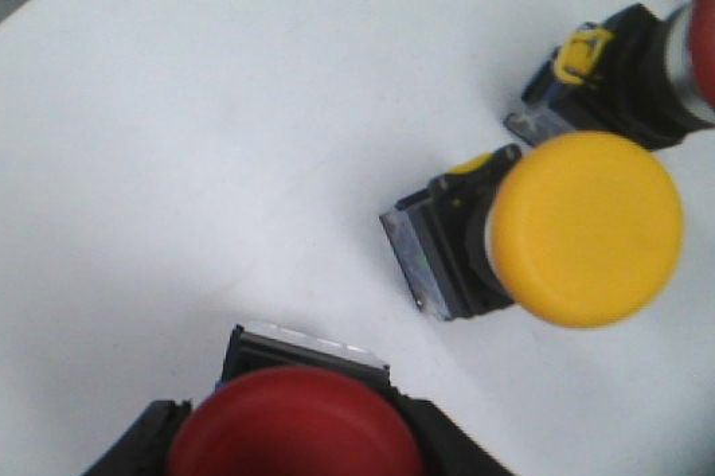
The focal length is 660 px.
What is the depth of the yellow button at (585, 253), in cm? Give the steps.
Actual size: about 3.6 cm
Edges: (585, 132), (585, 326)
Size in the image = 326 - 132 = 194 px
Depth = focal length * actual size / size in the image = 660 * 3.6 / 194 = 12.2 cm
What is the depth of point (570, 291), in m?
0.124
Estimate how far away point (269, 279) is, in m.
0.192
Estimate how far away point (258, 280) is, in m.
0.192
